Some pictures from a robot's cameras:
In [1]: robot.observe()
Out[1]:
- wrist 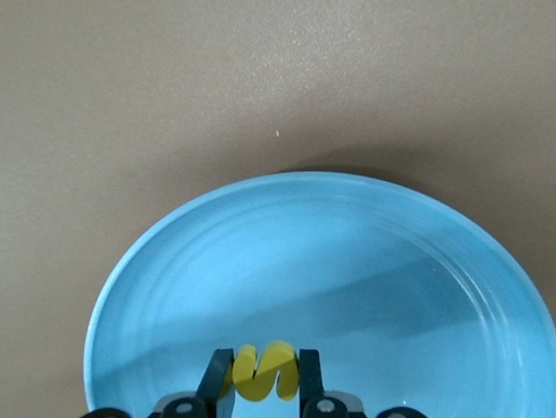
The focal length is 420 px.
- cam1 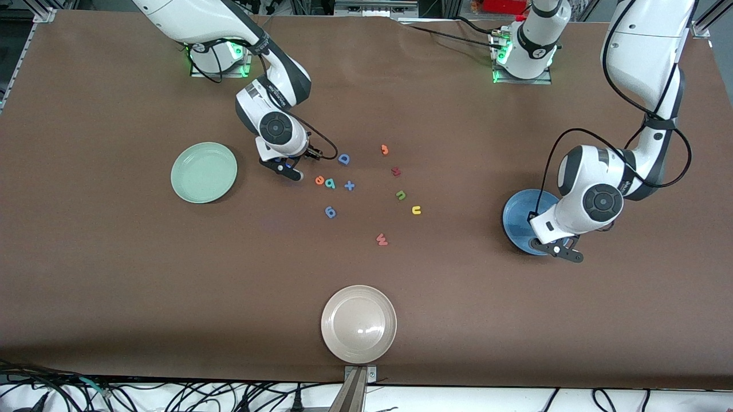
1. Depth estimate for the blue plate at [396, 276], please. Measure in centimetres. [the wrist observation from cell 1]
~17.2 cm
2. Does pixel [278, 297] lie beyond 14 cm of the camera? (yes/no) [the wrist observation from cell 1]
yes
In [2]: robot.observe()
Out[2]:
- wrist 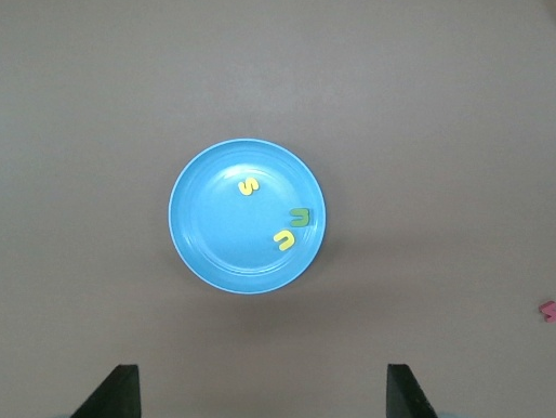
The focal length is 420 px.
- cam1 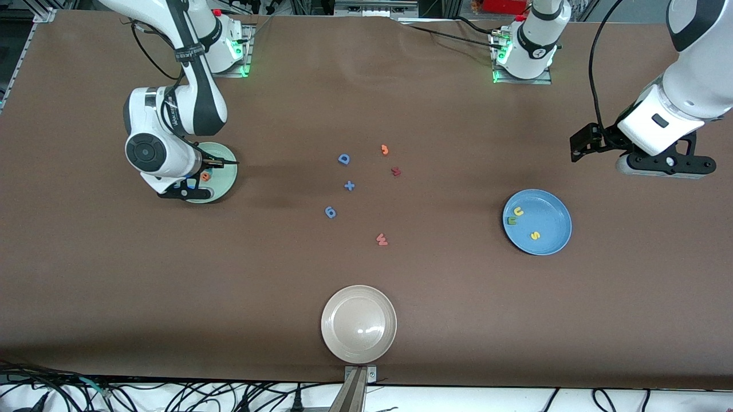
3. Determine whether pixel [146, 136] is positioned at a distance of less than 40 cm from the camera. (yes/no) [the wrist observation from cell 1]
yes
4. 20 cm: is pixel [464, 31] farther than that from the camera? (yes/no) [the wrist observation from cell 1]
no
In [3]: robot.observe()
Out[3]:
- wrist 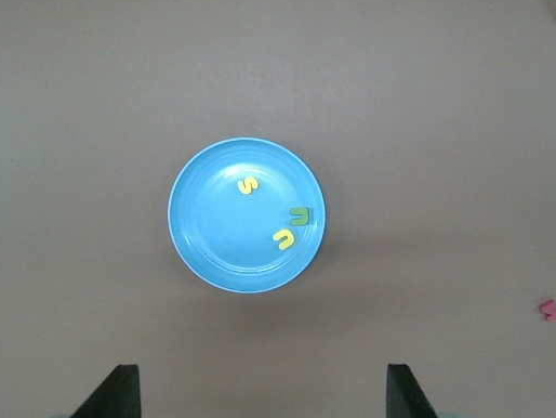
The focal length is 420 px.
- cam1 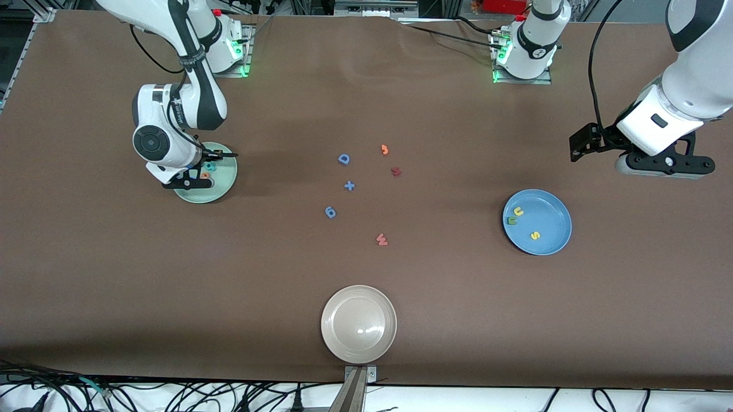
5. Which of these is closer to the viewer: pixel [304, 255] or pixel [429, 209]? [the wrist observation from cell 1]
pixel [429, 209]
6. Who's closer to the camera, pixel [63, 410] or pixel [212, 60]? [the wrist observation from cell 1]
pixel [212, 60]
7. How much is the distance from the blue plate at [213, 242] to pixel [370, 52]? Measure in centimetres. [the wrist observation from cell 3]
~31.3 cm
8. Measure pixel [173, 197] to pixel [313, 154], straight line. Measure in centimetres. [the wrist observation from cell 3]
~18.5 cm
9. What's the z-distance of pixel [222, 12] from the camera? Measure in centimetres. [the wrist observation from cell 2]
~52.4 cm
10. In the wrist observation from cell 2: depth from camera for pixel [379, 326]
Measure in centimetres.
~56.4 cm
